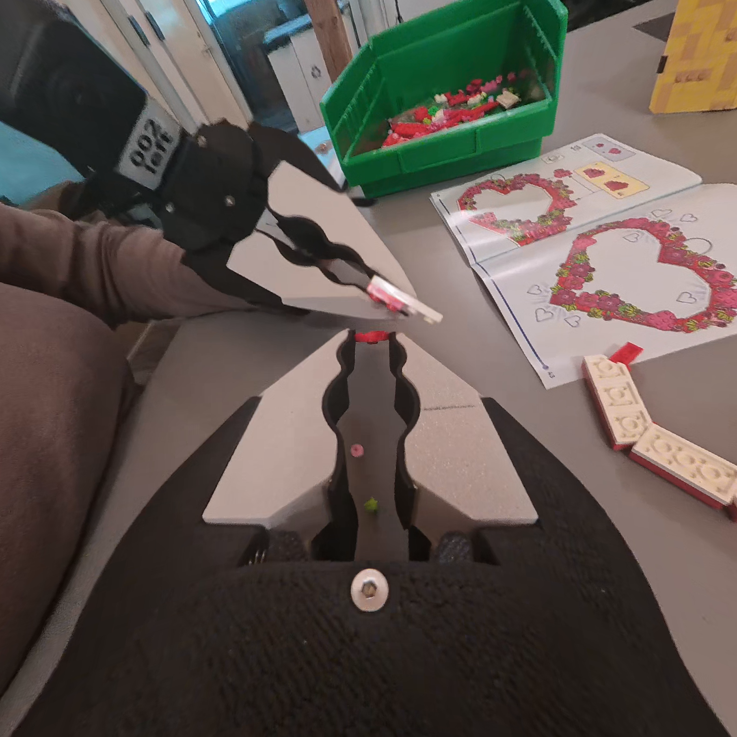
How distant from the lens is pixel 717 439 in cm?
14.3

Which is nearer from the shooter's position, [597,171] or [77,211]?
[597,171]

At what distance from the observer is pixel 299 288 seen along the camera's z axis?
165 mm

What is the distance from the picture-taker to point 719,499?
0.406 ft

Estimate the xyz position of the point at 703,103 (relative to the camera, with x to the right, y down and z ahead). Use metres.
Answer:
(0.292, -0.231, 0.276)

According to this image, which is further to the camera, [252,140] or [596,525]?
[252,140]

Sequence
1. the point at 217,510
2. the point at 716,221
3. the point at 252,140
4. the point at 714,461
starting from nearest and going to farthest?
1. the point at 217,510
2. the point at 714,461
3. the point at 252,140
4. the point at 716,221

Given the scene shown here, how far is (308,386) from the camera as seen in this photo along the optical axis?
101 millimetres

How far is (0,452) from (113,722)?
238 millimetres

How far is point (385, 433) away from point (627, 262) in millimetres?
190

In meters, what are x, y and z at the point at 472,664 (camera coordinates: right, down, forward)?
(0.014, 0.039, 0.043)

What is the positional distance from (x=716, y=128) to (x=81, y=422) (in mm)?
548

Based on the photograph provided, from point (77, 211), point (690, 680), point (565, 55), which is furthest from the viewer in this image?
point (77, 211)

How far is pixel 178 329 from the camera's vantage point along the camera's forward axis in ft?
1.165

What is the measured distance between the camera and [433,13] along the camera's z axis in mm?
434

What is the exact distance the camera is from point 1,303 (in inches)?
9.59

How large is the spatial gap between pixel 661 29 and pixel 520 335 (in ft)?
1.775

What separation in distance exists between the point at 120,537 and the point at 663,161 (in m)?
0.482

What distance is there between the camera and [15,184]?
5.707 ft

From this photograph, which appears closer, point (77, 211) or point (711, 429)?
point (711, 429)

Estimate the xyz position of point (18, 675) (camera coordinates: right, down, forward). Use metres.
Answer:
(-0.190, 0.166, 0.183)

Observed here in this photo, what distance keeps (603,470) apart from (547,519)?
0.115m

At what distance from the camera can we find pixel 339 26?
2.129 metres
